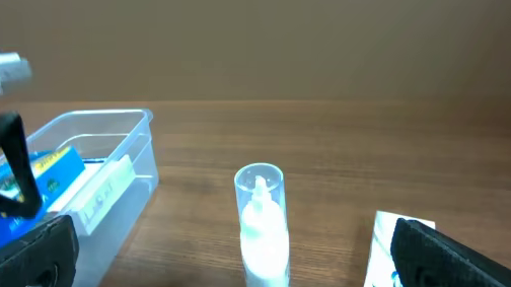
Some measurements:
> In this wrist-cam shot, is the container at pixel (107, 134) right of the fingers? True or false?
False
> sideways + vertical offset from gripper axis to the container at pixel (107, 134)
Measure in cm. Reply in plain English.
The gripper should go 17.5cm to the left and 12.8cm down.
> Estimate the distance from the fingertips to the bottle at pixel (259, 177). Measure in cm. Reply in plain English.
I estimate 10.0cm.
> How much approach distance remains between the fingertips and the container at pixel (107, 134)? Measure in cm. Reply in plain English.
The container at pixel (107, 134): 29.6cm.
